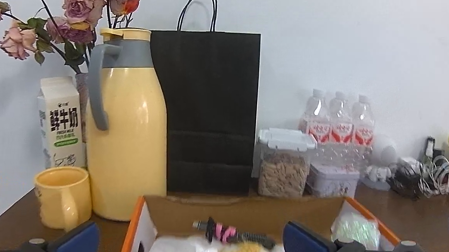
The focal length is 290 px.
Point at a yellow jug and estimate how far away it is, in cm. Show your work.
Location: (126, 134)
Opposite edges: (85, 125), (166, 123)
Span in the image = √((166 − 85)² + (125 − 123)²) = 81 px
Actual span ≈ 13.2 cm
Depth = focal length × actual span ÷ span in the image = 290 × 13.2 ÷ 81 = 47.3 cm
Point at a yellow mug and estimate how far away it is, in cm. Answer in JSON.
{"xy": [62, 200], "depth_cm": 38.7}
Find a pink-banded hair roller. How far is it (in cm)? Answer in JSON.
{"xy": [225, 231], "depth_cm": 33.7}
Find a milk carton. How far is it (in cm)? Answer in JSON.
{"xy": [62, 130], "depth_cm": 51.8}
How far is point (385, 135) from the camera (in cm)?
62.7
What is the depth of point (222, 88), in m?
0.544
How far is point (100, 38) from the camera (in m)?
0.563
